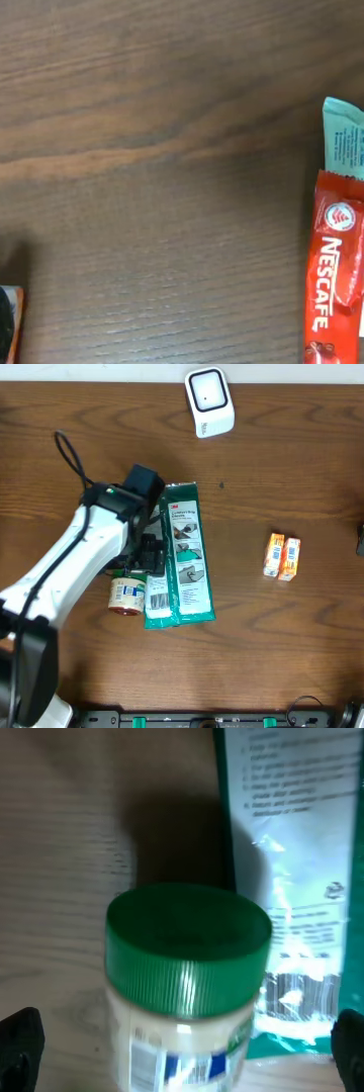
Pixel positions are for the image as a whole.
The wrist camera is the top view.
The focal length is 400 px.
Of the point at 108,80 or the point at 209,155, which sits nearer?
the point at 209,155

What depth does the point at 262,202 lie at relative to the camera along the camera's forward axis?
0.239m

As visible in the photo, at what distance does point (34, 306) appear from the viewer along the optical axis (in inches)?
9.79

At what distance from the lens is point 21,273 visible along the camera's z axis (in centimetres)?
25.5

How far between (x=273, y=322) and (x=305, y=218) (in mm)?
62

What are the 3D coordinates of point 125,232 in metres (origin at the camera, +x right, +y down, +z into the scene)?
(-0.034, 0.031, 0.249)

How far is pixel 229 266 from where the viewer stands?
23.4cm

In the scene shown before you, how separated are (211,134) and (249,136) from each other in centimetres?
2.4

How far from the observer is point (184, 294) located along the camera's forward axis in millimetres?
235

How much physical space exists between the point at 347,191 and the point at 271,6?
0.147 m

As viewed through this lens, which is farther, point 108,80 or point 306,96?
point 108,80

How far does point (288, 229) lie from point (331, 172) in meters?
0.046

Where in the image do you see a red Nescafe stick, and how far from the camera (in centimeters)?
[336, 286], 19.6 centimeters

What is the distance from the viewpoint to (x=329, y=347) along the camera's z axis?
19.5 centimetres

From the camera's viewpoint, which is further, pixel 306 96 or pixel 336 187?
pixel 306 96

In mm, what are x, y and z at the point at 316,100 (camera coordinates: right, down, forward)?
(86, -52, 248)

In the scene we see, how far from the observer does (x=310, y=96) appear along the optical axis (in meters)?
0.249

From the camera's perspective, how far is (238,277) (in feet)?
0.760
